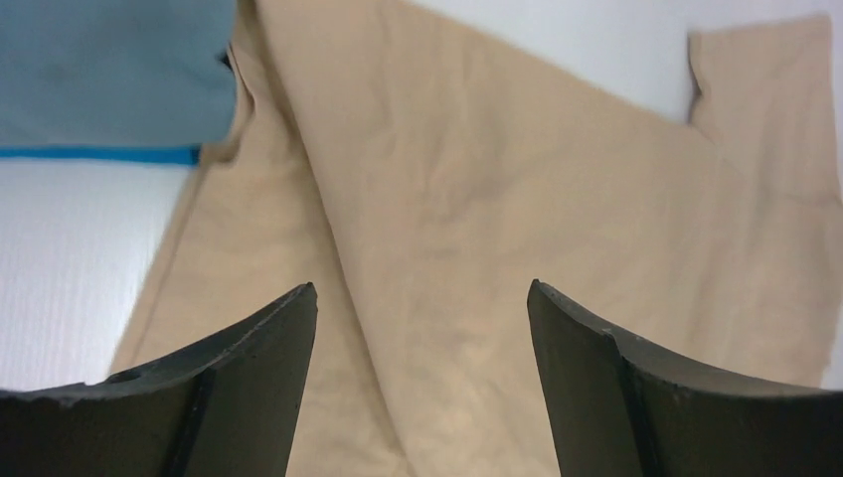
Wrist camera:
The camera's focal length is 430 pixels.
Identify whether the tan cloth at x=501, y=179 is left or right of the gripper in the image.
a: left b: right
b

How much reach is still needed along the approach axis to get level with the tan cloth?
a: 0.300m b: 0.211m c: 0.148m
c

